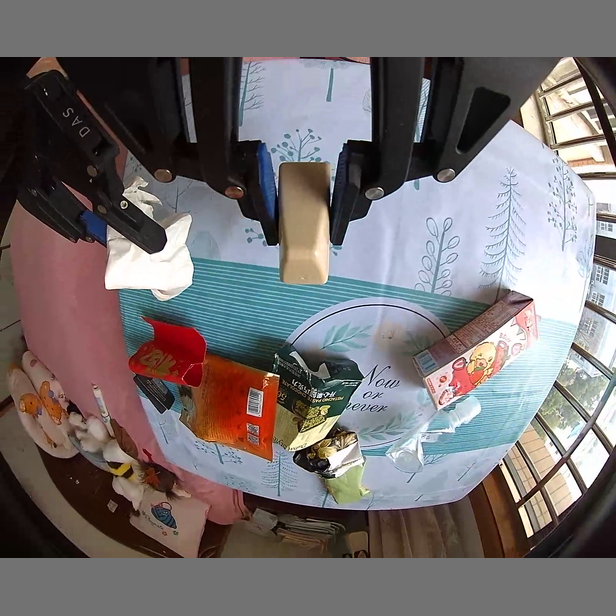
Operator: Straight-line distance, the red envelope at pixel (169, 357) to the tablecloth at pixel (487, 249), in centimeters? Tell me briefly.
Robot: Best guess: 33.9 cm.
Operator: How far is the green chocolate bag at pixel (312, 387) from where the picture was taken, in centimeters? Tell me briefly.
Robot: It's 18.3 cm away.
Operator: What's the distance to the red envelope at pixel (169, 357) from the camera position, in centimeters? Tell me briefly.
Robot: It's 21.1 cm away.
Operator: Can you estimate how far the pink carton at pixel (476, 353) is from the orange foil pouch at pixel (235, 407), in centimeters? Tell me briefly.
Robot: Looks like 23.2 cm.
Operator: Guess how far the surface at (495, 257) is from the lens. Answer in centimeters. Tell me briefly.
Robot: Roughly 17.8 cm from the viewpoint.
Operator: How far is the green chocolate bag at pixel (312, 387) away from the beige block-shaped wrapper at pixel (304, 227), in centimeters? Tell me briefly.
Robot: Close to 13.7 cm.
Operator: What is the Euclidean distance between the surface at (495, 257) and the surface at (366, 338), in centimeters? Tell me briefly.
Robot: Roughly 15.7 cm in a straight line.
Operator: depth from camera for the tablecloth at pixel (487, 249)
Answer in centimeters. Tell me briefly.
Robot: The tablecloth at pixel (487, 249) sits about 17.7 cm away.
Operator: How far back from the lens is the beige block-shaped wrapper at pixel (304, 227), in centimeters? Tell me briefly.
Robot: 9.2 cm, roughly.
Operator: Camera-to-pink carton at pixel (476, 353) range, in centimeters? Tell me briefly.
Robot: About 16.6 cm.
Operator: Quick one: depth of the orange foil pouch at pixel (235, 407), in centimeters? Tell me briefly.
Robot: I'd estimate 20.7 cm.
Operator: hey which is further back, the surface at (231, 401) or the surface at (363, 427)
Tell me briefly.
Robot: The surface at (363, 427) is further.
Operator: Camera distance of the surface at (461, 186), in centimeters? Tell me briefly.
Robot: 16.6 cm.
